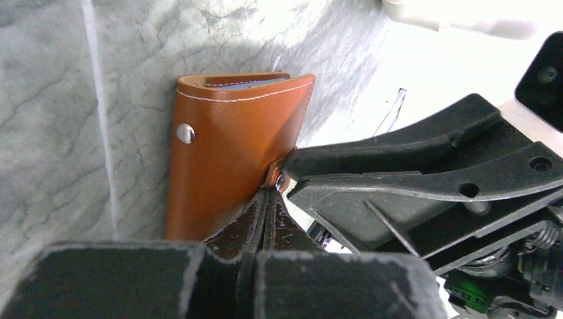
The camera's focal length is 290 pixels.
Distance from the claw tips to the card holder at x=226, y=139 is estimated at 5.4 centimeters.
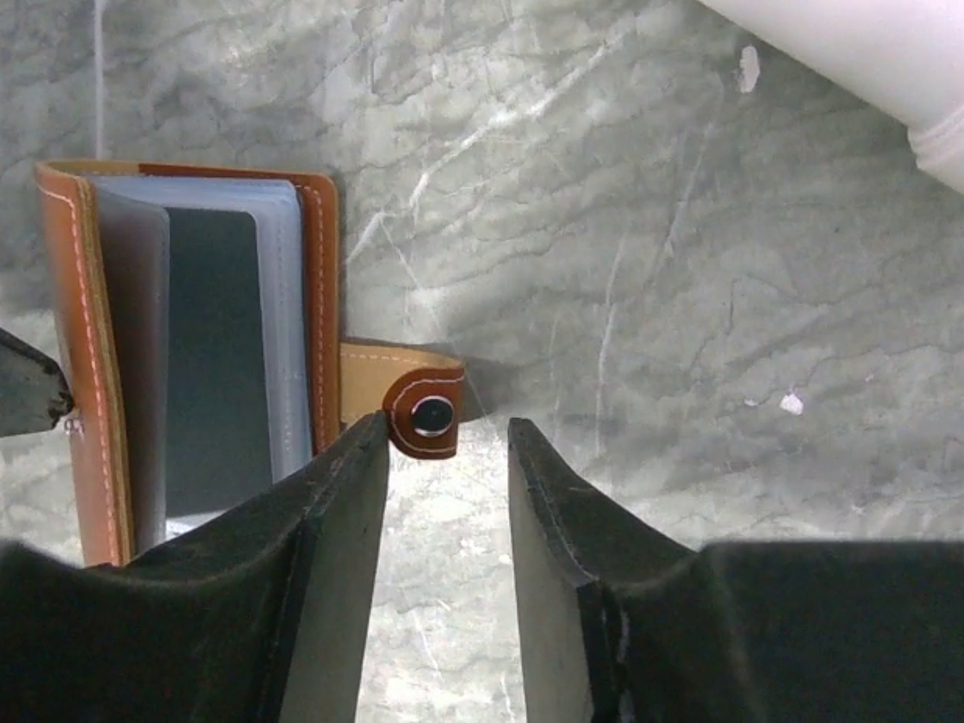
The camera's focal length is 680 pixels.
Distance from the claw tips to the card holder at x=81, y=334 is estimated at 7.7 centimeters.
